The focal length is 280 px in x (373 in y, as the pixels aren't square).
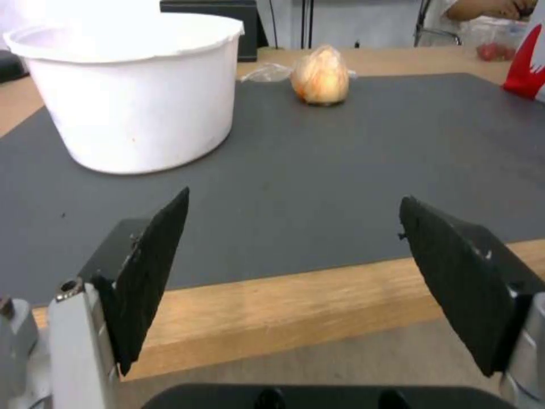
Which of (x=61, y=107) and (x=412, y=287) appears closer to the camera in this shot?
(x=412, y=287)

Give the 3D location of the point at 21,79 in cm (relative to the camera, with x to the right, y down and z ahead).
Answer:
(-47.4, -17.8, 51.6)

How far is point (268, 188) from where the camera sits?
25.9cm

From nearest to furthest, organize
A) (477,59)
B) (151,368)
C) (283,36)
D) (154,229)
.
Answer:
(154,229), (151,368), (477,59), (283,36)

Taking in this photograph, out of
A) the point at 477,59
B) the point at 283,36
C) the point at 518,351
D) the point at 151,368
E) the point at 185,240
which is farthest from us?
the point at 283,36

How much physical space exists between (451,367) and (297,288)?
1022 millimetres

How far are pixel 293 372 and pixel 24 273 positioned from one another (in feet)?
2.79

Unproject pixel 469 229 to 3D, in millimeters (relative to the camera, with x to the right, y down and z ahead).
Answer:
(67, 6, 94)

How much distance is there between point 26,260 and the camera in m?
0.19

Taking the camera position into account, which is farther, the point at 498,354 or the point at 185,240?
the point at 185,240

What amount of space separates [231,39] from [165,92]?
0.258ft

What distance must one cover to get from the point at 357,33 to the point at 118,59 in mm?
3485

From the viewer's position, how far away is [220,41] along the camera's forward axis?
0.25 metres

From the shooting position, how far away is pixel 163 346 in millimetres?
156

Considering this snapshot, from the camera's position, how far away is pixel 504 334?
7.6 cm

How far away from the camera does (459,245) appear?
0.09 m

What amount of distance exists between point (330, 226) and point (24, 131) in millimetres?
376

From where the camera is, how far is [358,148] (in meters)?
0.32

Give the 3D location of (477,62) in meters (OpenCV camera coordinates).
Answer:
(0.502, -0.263, 0.677)

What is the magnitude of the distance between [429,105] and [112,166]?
1.430 ft

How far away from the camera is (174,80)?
235 millimetres

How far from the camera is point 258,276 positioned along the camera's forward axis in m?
0.19

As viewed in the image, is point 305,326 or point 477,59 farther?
point 477,59
